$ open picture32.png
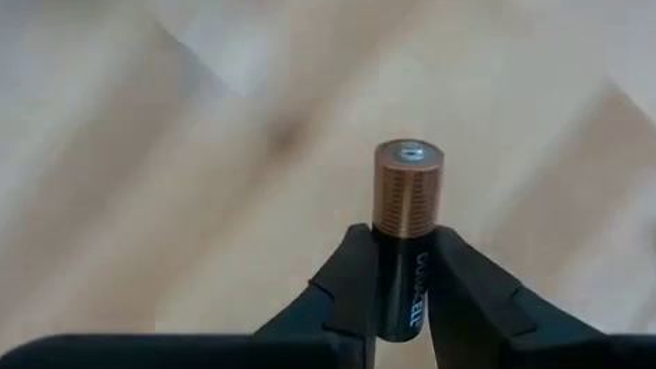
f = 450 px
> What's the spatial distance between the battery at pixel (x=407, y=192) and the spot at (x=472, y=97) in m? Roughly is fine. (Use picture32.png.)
Just about 0.12 m.
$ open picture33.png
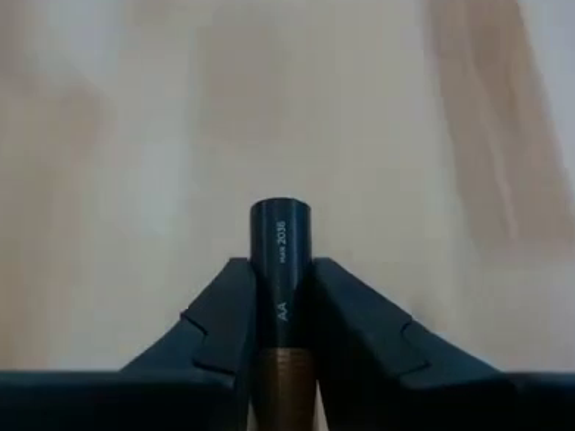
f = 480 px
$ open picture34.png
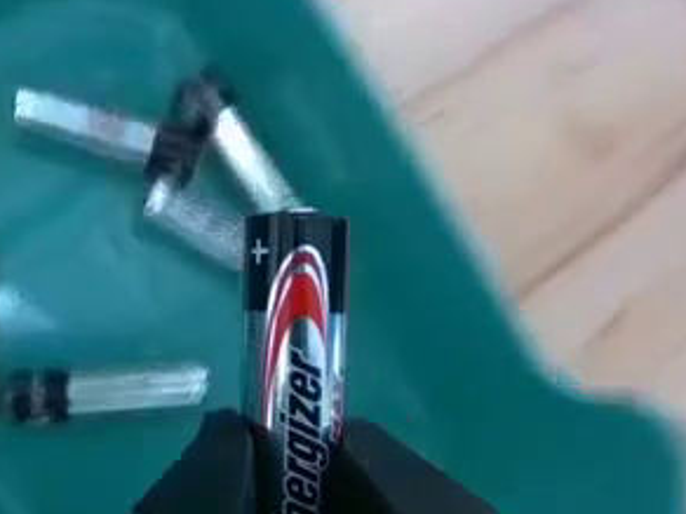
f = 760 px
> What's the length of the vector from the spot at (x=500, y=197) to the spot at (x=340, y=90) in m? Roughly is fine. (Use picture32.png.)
Just about 0.09 m.
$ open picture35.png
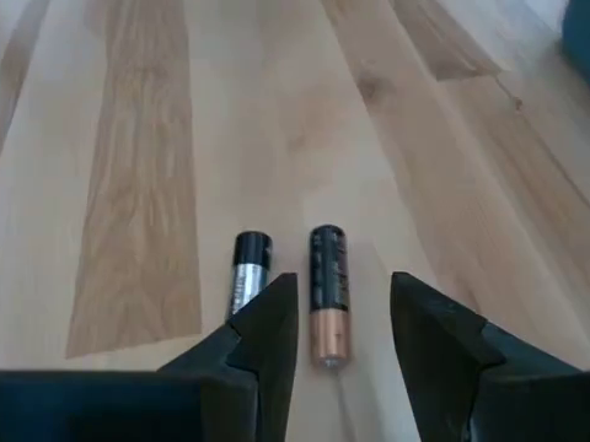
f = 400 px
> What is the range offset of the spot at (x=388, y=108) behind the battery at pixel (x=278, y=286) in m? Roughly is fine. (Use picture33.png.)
Approximately 0.09 m.
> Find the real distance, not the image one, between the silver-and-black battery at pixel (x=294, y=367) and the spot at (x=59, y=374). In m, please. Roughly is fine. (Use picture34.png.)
It's about 0.11 m.
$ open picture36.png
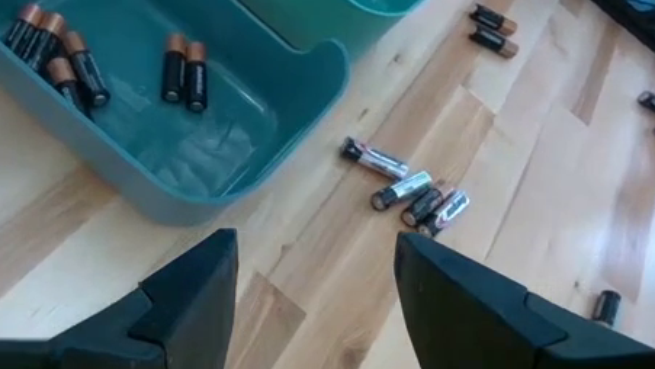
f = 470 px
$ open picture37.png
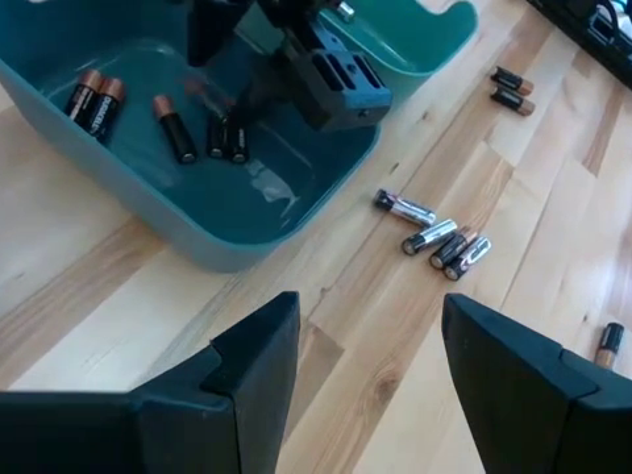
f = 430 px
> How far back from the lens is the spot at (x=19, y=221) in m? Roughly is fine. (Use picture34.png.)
I'd say 0.19 m.
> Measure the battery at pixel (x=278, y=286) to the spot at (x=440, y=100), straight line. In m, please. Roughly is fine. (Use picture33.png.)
Straight line: 0.12 m.
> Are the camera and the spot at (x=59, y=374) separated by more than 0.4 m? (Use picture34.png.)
No
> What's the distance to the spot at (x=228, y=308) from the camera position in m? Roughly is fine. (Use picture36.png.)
The depth is 0.09 m.
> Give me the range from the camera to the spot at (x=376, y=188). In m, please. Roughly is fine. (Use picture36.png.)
Roughly 0.34 m.
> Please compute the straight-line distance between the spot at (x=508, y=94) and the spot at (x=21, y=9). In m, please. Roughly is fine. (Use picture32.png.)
Around 0.20 m.
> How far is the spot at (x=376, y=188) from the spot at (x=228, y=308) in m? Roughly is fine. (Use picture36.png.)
Somewhere around 0.26 m.
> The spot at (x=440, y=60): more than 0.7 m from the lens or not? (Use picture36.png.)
No
